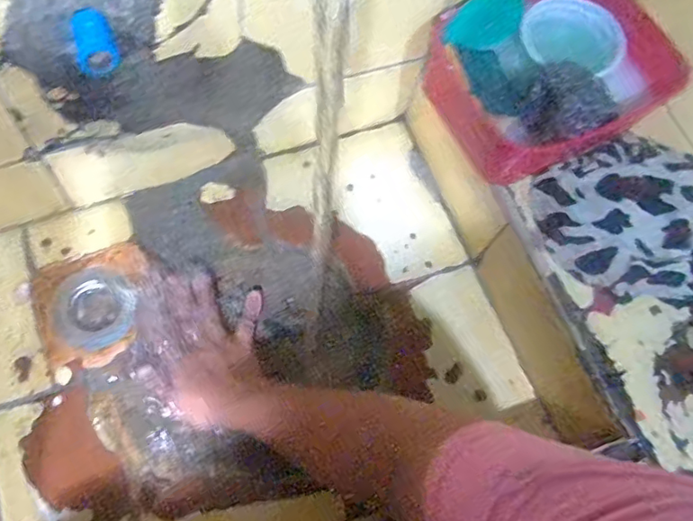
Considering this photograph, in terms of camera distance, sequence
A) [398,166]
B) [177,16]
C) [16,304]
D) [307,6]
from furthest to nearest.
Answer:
[398,166] > [16,304] > [307,6] > [177,16]

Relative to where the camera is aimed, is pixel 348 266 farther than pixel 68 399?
Yes

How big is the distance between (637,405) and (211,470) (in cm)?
36.1

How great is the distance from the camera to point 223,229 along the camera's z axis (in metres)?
0.591

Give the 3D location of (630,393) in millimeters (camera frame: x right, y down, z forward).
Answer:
(223, 107, 468)

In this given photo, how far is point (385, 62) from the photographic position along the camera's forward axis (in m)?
0.566

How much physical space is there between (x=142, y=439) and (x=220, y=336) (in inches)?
4.76

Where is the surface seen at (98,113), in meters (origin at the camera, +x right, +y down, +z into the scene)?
(-0.218, -0.128, 0.461)

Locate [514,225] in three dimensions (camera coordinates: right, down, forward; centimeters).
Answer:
(14.8, -3.0, 52.2)

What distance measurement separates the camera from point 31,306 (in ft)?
1.717

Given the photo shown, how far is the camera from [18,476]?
454 mm

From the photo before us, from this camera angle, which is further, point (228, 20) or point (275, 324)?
point (275, 324)

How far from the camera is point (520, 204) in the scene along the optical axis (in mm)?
520

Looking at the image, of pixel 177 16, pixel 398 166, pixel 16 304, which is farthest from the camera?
pixel 398 166

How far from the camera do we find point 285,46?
0.486 m

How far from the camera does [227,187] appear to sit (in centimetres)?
59.9

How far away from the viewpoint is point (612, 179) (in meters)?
0.530

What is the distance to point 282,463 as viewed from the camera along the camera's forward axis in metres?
0.472

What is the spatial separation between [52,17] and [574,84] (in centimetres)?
40.8

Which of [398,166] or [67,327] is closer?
[67,327]

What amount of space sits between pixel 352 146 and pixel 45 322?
1.251 feet

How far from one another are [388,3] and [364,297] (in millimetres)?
275

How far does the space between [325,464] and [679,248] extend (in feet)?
1.171
